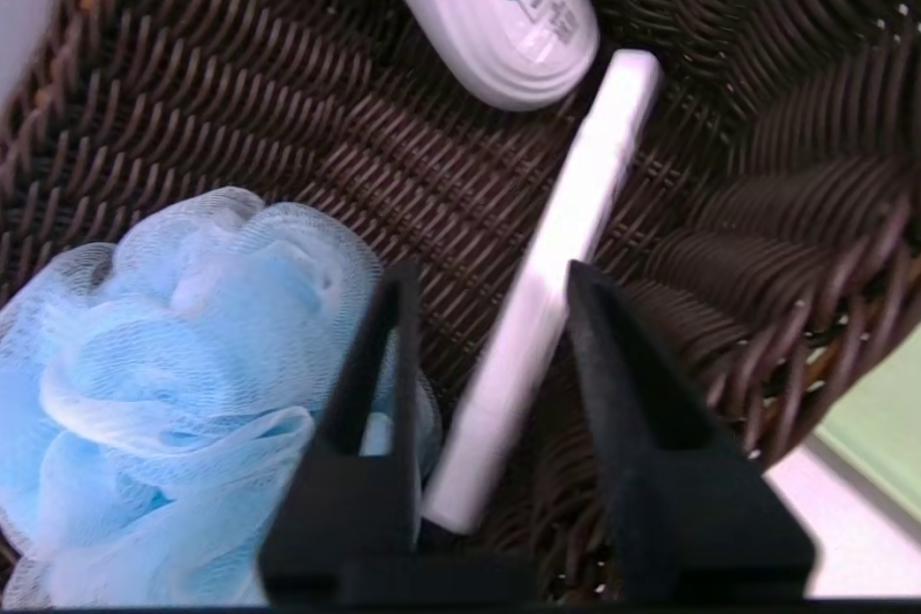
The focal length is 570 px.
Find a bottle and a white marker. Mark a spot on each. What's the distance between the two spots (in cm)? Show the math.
Bottle: pixel (505, 31), depth ~ 15.7 cm
White marker: pixel (549, 269), depth ~ 17.0 cm
Difference in the image plane ~ 6.7 cm
Depth difference = 17.0 - 15.7 = 1.3 cm
Total distance = sqrt(difference in the image plane**2 + depth difference**2) = sqrt(6.7**2 + 1.3**2) = 6.8 cm
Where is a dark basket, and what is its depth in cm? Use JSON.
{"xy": [814, 244], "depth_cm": 11.3}
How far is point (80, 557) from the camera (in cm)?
12.7
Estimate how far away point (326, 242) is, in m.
0.145
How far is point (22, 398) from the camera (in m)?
0.136
